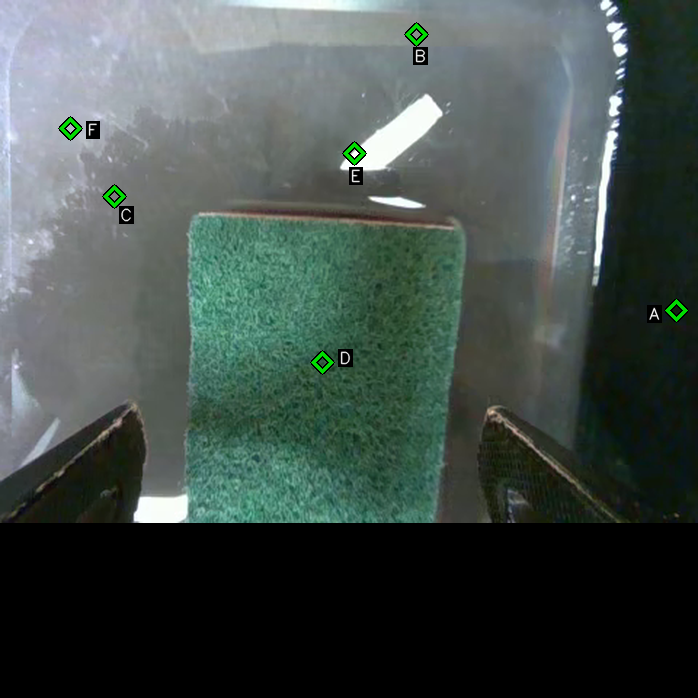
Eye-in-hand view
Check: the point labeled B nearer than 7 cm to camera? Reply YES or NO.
NO.
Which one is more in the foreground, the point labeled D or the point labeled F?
The point labeled D.
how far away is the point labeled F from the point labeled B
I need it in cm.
9.1 cm.
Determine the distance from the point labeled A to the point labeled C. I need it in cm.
13.1 cm.
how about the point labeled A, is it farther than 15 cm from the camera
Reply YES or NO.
NO.
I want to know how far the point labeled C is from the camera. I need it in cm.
11.8 cm.
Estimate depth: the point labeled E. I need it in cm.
11.9 cm.
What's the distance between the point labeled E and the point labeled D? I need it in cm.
5.4 cm.
